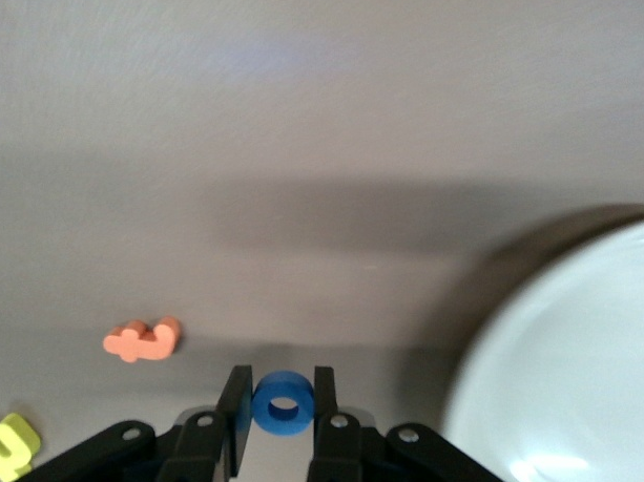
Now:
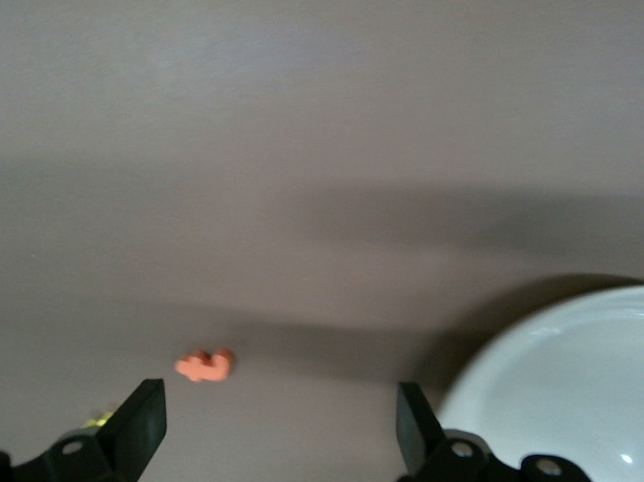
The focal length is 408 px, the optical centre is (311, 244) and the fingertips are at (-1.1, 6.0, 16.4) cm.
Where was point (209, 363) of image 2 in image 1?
[148, 337]
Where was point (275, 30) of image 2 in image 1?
out of view
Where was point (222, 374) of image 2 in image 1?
[165, 350]
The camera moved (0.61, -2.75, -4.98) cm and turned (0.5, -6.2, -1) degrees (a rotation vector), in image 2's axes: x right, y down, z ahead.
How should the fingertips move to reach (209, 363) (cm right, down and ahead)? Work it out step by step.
In image 1: (148, 337)
Lens distortion: small
Without the rotation = (148, 337) rotated by (-0.5, 6.2, 1) degrees = (195, 335)
Disparity in y = 335 − 363 = -28 px
Pixels from centre = 335 − 244 = 91 px
Depth = (focal length × move down − pixels from centre × move ahead) / disparity = (408 × (-2.75) − 91 × (-4.98)) / (-28) = (-1122 − (-453.18)) / (-28) = -668.82 / (-28) = 23.9 cm
Right of the camera = (x − centre x) × depth / focal length = (209 − 311) × 23.9 / 408 = -6.0 cm
Down from the camera = (y − centre y) × depth / focal length = (363 − 244) × 23.9 / 408 = 7.0 cm
Offset = (right, down, depth) − fingertips = (-6.0, 7.0, 23.9) − (-1.1, 6.0, 16.4) = (-4.9, 1.0, 7.5) cm
If I closed now, would that point be between the fingertips? no
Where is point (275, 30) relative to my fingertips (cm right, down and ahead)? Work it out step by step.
In image 1: out of view, so can't triangulate
Depth ≈ 19.0 cm
Right of the camera = (x − centre x) × depth / focal length = (275 − 311) × 19.0 / 408 = -1.7 cm
Down from the camera = (y − centre y) × depth / focal length = (30 − 244) × 19.0 / 408 = -10.0 cm
Offset = (right, down, depth) − fingertips = (-1.7, -10.0, 19.0) − (-1.1, 6.0, 16.4) = (-0.6, -16.0, 2.6) cm
If I closed now, would that point be between the fingertips? no
